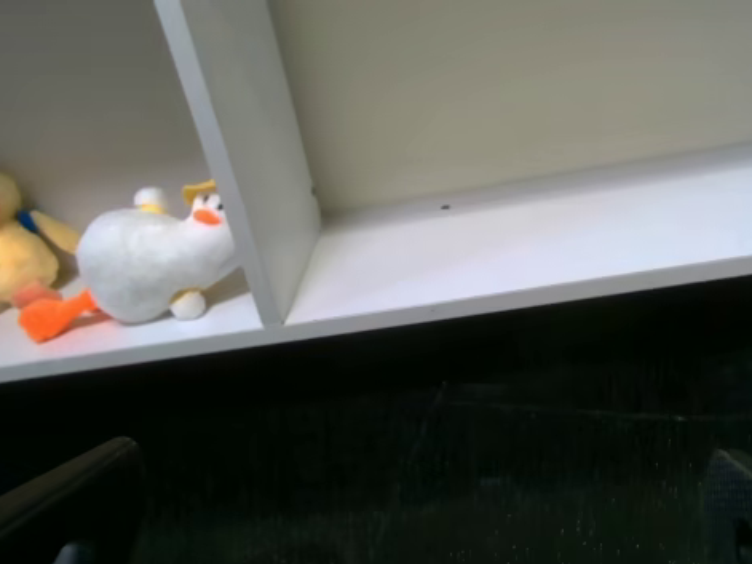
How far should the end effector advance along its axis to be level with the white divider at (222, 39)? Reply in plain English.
24.8 cm from the fingertips.
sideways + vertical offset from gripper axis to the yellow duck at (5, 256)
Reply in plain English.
The in-plane displacement from the gripper axis to the yellow duck at (5, 256) amounts to 31.6 cm to the left and 9.4 cm down.
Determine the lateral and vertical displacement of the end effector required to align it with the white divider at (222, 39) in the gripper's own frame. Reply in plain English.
Move 10.0 cm to the left and 6.3 cm up.
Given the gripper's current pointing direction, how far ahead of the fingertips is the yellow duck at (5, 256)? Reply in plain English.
Something like 30.2 cm.
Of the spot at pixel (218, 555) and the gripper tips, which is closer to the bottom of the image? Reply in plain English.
The spot at pixel (218, 555) is closer to the bottom edge than the gripper tips.
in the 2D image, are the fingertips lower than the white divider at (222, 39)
Yes.
